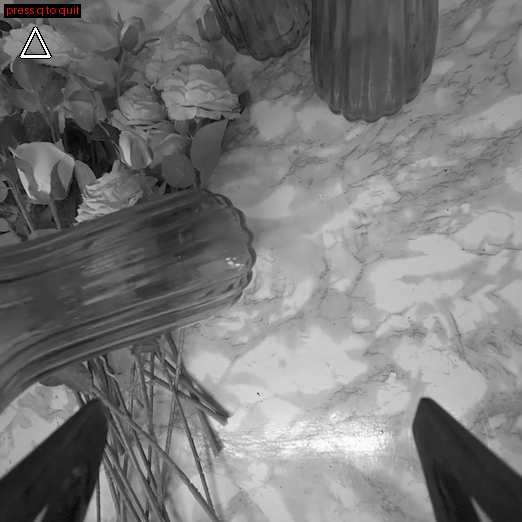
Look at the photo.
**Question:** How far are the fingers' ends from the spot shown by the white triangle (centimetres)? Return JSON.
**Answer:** {"answer_cm": 36.4}

